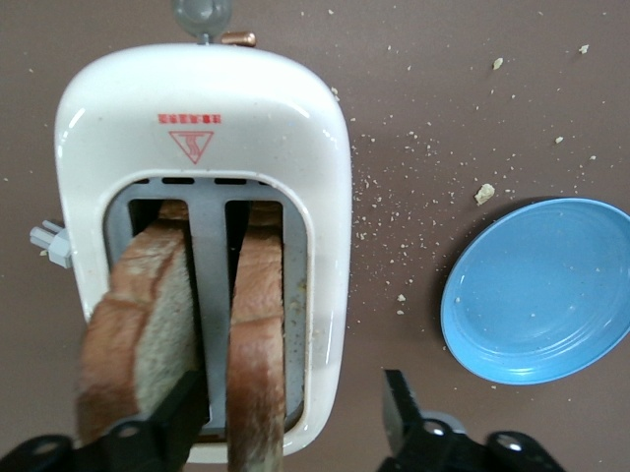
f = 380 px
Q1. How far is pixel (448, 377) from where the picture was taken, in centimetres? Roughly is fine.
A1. about 41 cm

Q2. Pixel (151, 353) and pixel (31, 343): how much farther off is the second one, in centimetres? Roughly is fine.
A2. about 23 cm

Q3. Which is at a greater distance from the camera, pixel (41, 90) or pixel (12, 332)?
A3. pixel (12, 332)

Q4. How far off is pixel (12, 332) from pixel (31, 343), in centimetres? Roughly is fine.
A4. about 2 cm

